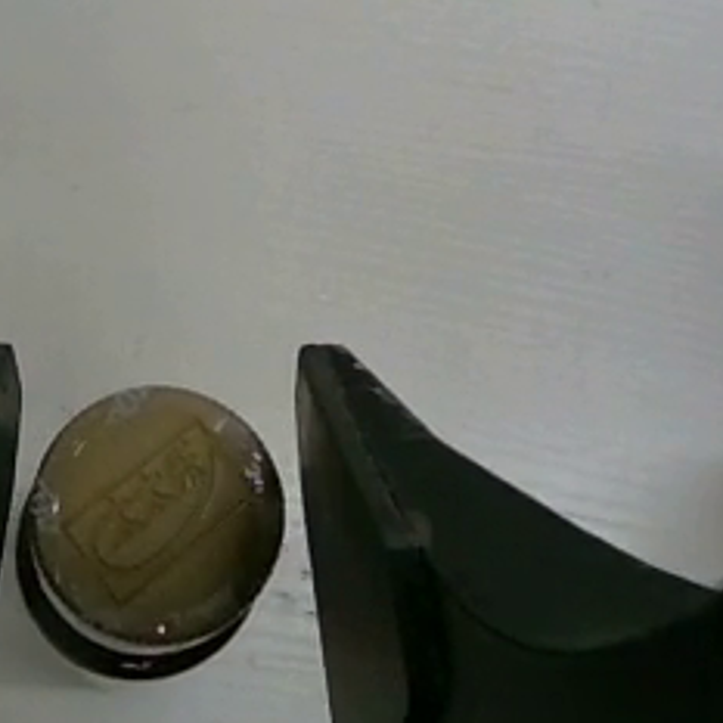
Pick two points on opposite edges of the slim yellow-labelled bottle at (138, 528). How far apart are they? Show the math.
True span: about 2.7 cm
Opposite edges: (33, 486), (264, 579)
Apparent span = sqrt((264 - 33)^2 + (579 - 486)^2) = 249 px
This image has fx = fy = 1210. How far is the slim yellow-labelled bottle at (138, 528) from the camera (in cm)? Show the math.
Distance from the camera = focal length * true span / apparent span = 1210 * 2.7 / 249 = 13.1 cm
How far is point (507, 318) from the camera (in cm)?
30.3
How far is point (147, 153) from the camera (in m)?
0.308
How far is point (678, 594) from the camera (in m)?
0.075
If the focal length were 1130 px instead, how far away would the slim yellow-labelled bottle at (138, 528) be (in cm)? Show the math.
Distance from the camera = focal length * true span / apparent span = 1130 * 2.7 / 249 = 12.3 cm
